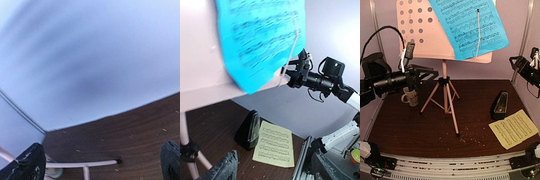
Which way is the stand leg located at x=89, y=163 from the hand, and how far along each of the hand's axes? left 36 millimeters / down 352 millimeters / forward 213 millimeters
